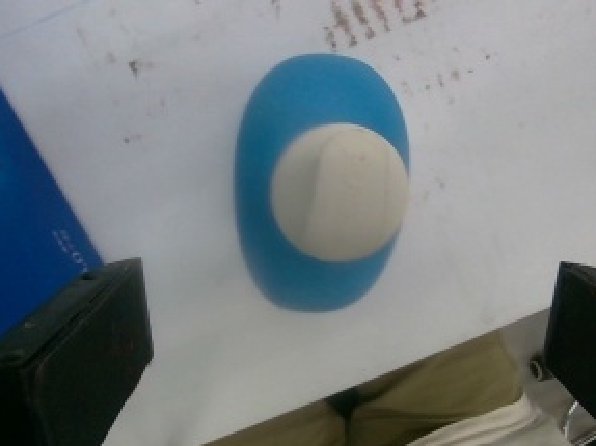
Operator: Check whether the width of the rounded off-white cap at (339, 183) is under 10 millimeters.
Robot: no
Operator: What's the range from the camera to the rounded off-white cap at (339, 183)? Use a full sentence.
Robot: From the lens, the rounded off-white cap at (339, 183) is about 98 millimeters away.
